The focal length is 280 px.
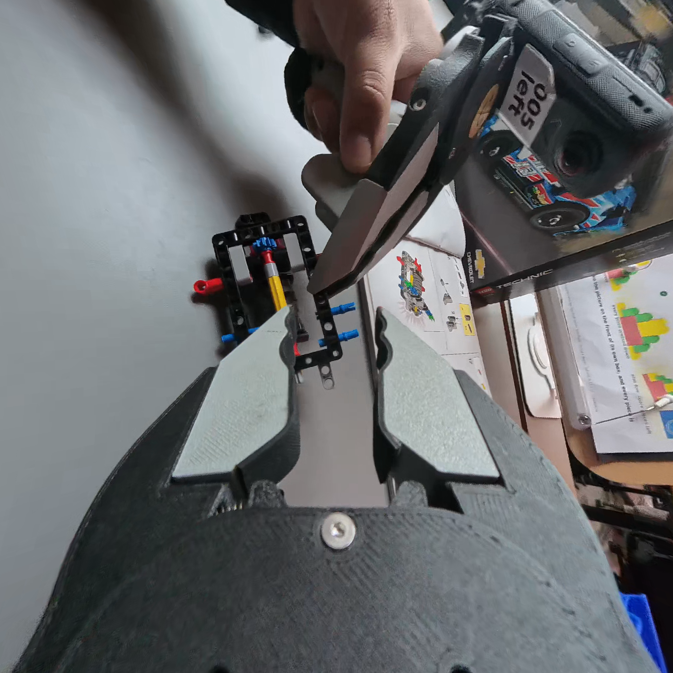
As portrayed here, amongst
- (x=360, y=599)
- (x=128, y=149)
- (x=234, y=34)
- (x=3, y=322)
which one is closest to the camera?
(x=360, y=599)

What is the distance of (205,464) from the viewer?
6.4 cm

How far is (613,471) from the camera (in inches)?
13.26

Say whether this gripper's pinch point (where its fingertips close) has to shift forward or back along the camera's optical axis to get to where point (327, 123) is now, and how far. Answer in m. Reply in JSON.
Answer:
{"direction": "forward", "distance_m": 0.019}

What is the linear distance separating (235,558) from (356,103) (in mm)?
178

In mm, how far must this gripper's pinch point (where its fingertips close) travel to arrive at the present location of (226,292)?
63

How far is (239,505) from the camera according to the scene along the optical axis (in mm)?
66

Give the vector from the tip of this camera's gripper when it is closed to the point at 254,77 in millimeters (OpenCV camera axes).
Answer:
(-66, -194, 75)

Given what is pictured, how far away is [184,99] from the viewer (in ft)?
0.612

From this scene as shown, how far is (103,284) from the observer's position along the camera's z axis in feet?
0.457

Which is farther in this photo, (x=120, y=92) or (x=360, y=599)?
(x=120, y=92)

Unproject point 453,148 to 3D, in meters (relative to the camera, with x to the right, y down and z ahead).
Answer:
(0.066, -0.106, 0.160)

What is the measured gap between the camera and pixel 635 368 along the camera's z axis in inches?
13.28

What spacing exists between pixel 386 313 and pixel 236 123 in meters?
0.194

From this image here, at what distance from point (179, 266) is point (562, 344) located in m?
0.426

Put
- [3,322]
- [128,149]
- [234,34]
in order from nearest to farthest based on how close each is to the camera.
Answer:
[3,322]
[128,149]
[234,34]

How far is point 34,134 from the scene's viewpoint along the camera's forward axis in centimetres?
13.5

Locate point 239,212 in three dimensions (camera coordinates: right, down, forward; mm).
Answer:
(-67, -86, 194)

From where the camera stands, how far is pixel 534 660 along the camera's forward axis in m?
0.037

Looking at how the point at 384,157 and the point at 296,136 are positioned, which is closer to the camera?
the point at 384,157

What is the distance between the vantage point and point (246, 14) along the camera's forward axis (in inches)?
6.91

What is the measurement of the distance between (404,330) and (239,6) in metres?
0.224

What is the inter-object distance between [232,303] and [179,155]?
0.104 m

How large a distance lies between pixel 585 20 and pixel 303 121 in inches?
15.78

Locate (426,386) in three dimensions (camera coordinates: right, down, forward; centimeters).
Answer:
(2.8, 1.5, 8.7)

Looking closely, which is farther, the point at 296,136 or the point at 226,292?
the point at 296,136

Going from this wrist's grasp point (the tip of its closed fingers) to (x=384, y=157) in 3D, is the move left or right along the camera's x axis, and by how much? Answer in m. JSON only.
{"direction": "right", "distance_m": 0.023}
